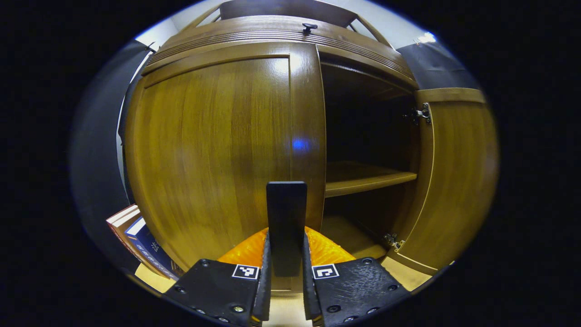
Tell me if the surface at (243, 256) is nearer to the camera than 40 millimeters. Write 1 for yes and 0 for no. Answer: 0
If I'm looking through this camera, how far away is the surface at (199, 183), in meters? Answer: 0.143
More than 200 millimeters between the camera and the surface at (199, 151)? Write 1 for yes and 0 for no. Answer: 0
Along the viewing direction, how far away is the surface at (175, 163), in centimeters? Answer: 13.5
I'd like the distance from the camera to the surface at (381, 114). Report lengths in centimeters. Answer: 32.1
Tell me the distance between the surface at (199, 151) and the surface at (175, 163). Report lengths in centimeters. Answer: 4.0
